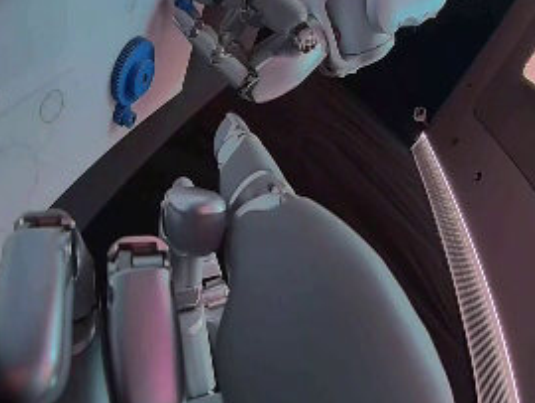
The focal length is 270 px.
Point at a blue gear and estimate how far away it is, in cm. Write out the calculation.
Position in the image: (131, 78)
Edges: (117, 122), (145, 37)
Apparent size = √((145 − 117)² + (122 − 37)²) = 89 px
Physical size ≈ 7.8 cm
Distance from the camera = focal length × physical size ÷ apparent size = 270 × 7.8 ÷ 89 = 23.7 cm
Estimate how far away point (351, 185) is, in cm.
156.8
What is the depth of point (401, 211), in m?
1.858
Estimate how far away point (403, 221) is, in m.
1.780
